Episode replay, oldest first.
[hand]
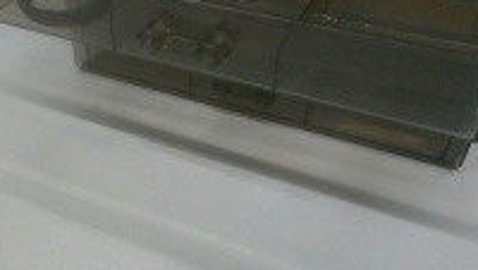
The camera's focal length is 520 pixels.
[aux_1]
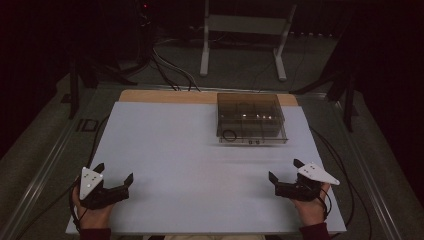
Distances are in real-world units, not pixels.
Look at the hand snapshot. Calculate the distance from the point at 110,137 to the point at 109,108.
Approximately 2.8 centimeters.
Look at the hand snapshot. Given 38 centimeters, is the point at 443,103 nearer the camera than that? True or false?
True.
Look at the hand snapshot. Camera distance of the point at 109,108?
Approximately 30.6 centimeters.
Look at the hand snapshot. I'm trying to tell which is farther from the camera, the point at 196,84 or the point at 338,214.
The point at 196,84.
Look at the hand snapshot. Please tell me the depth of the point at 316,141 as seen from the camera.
Approximately 29.1 centimeters.
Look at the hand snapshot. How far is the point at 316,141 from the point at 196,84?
Approximately 7.6 centimeters.
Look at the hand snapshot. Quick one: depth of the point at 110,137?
Approximately 28.4 centimeters.
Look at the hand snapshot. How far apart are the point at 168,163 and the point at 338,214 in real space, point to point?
Approximately 8.9 centimeters.
